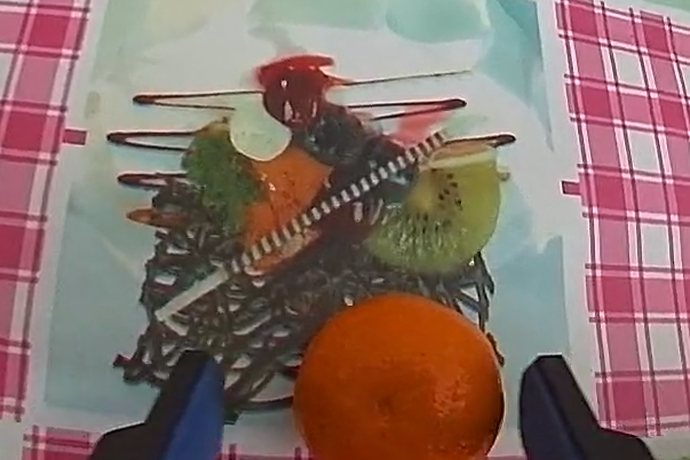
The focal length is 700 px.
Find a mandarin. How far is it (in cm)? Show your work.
Location: (399, 390)
Opposite edges: (297, 376), (502, 417)
Size in pixels = √((502 - 297)² + (417 - 376)²) = 209 px
Physical size ≈ 3.6 cm
Distance from the camera = focal length × physical size / size in pixels = 700 × 3.6 / 209 = 12.1 cm
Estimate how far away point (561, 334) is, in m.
0.155
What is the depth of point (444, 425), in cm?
11.0
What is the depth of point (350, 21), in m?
0.173
